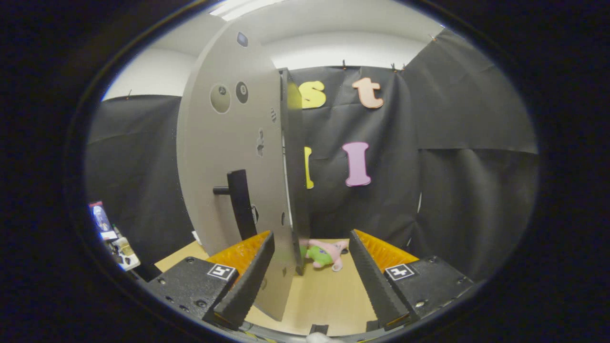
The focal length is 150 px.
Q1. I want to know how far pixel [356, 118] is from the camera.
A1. 927 mm

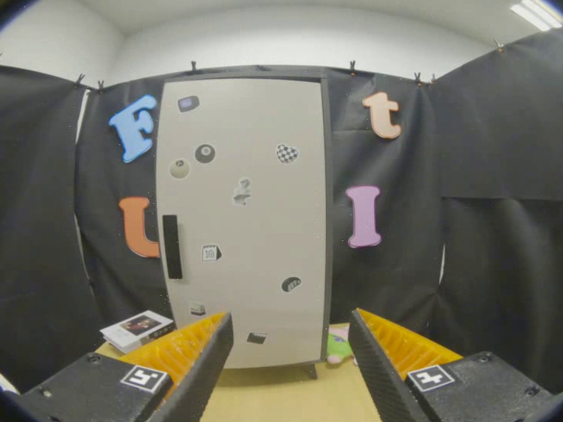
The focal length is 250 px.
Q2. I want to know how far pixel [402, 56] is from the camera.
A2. 1115 mm

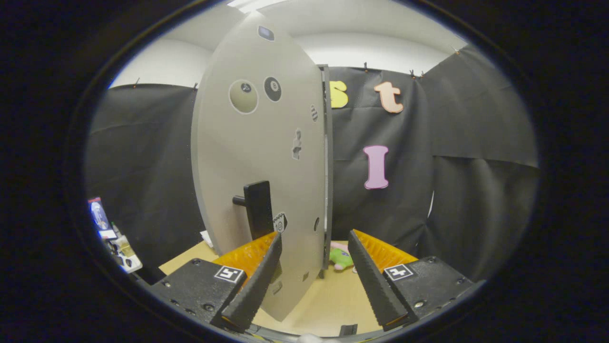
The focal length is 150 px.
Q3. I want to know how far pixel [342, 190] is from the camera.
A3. 987 mm

